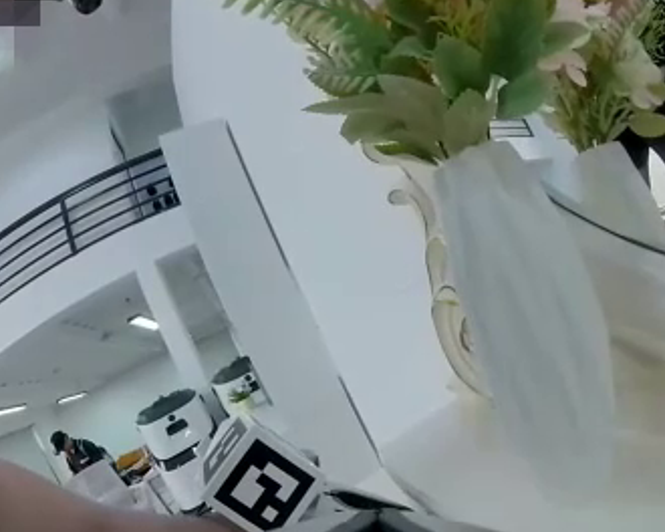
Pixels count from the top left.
Of the two, point <204, 131> and point <168, 248>, which one is farther back?
Point <168, 248>
Under 7 centimetres from the camera, point <549, 500>? Answer yes or no.
No
Is point <321, 367> less than 200 centimetres from the camera? Answer yes or no.
Yes
Can you estimate how far point <464, 226> is from point <267, 371>? Round it. Spell it out.
Ninety-seven centimetres
distance from camera to point <121, 222>? Round it. Spell it out.
Three hundred nineteen centimetres
Is point <267, 371> more than 200 centimetres from where the picture was taken? Answer yes or no.
No
At what distance from the camera does point <464, 226> appear? Round it. Spell it out.
Fourteen centimetres
What is the direct line distance between point <168, 248> and point <321, 367>? Round it. Spell it out.
Two hundred sixty-four centimetres
